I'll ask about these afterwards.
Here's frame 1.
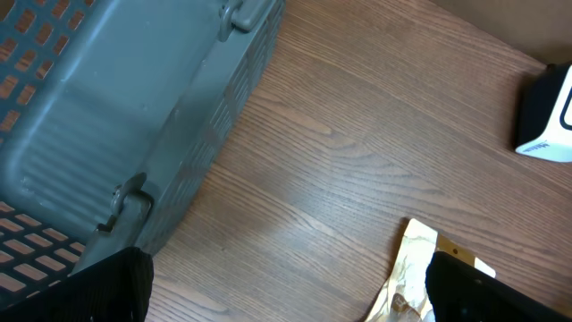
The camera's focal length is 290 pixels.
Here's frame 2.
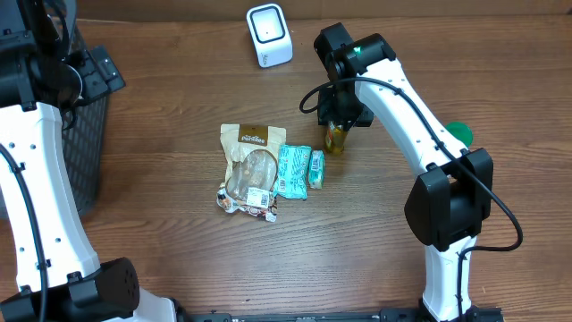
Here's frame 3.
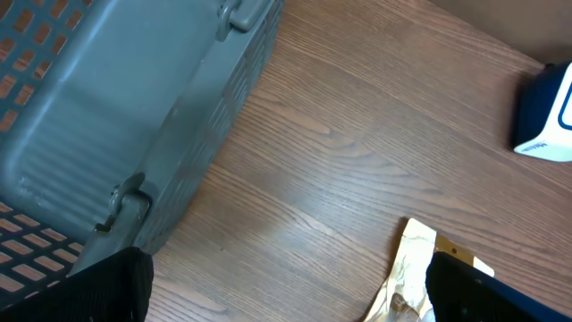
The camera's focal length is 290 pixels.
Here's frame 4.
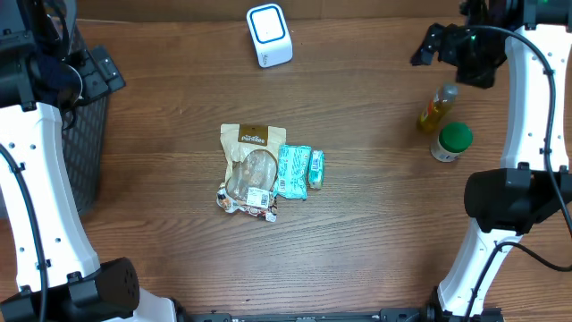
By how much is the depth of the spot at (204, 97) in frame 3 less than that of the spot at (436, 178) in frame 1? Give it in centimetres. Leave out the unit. 19.7
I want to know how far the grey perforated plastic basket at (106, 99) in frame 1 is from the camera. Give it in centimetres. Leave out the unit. 39.5
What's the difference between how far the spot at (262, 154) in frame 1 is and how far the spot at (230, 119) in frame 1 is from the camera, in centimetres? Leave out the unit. 7.0
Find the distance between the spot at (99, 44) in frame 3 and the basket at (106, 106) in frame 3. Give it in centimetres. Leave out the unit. 9.0
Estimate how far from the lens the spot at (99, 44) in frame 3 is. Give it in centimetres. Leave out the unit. 40.0
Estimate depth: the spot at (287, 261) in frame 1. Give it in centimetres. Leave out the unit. 39.9
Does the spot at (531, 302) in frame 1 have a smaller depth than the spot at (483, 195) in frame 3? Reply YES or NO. YES.
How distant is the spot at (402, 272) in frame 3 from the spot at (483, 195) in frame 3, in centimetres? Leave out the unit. 17.1
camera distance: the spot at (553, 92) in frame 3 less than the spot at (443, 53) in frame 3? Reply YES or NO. YES.
